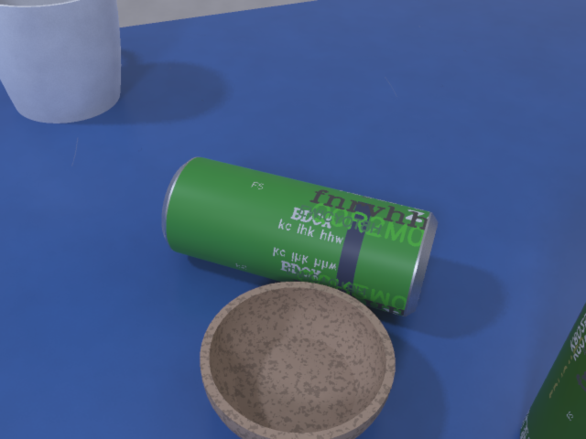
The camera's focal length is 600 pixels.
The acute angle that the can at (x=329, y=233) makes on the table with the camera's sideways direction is 19°.
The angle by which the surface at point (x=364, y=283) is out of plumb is 8°.
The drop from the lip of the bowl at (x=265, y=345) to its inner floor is 23 mm.
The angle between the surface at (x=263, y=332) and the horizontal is 48°.
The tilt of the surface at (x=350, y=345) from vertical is 39°.
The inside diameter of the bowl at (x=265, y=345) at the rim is 73 mm.
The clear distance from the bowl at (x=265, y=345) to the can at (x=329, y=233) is 7 mm.
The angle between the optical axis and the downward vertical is 50°.
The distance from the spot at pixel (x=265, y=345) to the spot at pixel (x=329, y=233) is 60 mm.
